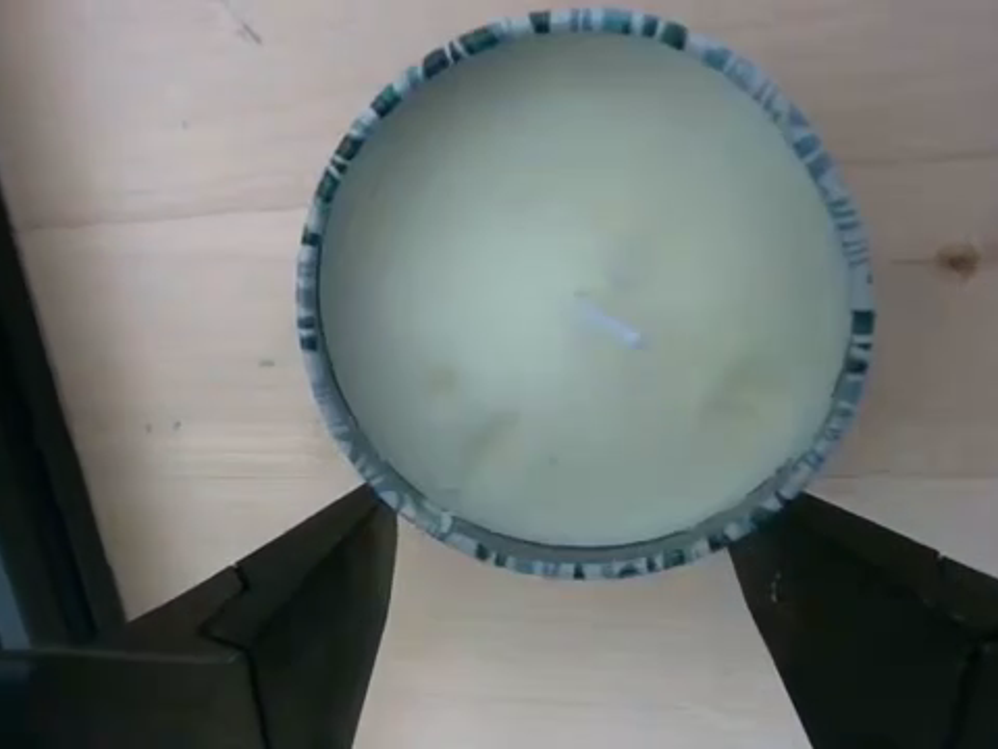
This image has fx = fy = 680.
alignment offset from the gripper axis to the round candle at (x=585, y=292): right by 0cm; up by 4cm
